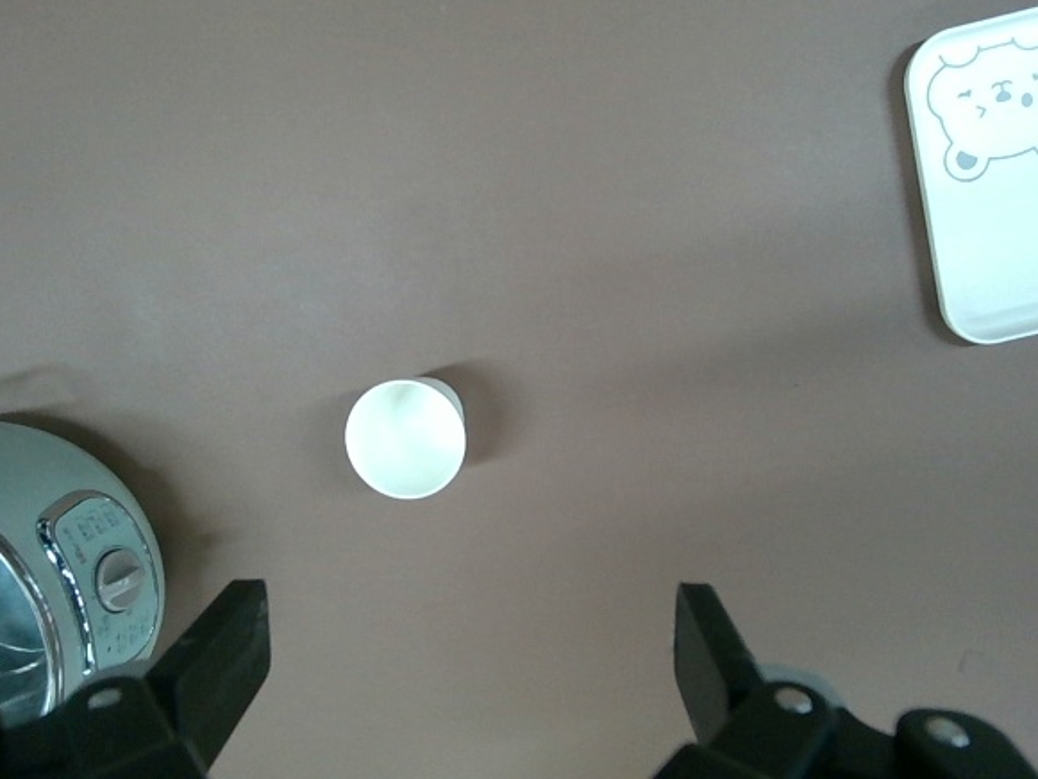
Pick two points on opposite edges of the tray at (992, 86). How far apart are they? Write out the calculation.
True size ~ 22.4 cm
Opposite edges: (993, 20), (993, 342)
Size in the image = 342 - 20 = 322 px
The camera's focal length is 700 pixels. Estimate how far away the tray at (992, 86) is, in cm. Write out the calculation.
Distance = focal length * true size / size in the image = 700 * 22.4 / 322 = 48.7 cm
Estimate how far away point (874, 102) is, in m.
0.49
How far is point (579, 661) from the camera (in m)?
0.54
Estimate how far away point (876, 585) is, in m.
0.53
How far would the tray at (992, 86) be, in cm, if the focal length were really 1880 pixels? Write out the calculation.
Distance = focal length * true size / size in the image = 1880 * 22.4 / 322 = 130.8 cm
